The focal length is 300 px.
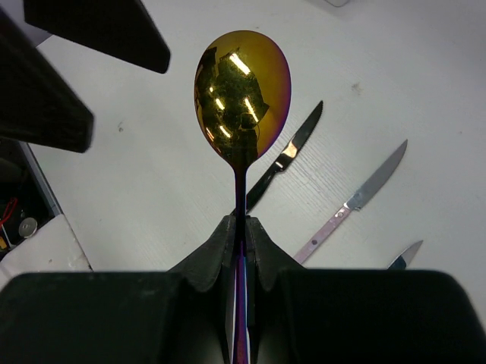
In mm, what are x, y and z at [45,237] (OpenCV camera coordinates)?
(-277, 81, 421)

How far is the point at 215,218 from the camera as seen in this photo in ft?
1.278

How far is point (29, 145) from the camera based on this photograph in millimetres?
490

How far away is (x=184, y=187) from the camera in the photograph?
0.412 meters

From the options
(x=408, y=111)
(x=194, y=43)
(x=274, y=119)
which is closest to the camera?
(x=274, y=119)

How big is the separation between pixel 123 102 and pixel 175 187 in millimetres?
178

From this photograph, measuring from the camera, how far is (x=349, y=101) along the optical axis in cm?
41.1

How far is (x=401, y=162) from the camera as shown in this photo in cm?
37.1

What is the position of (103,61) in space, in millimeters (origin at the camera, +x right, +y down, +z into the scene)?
(-240, -210, 520)

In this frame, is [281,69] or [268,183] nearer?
[281,69]

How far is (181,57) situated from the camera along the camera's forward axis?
1.610ft

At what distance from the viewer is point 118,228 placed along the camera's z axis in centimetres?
40.8

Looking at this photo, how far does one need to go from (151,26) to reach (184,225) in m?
0.280

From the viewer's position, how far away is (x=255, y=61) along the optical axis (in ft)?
0.377

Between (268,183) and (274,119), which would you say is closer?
(274,119)

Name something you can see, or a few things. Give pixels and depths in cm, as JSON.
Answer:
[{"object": "desk", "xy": [152, 198], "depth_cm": 41.5}, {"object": "gold spoon", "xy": [243, 106], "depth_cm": 11.5}]

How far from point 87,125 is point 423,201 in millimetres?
374

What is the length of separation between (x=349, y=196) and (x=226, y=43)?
29.7 cm
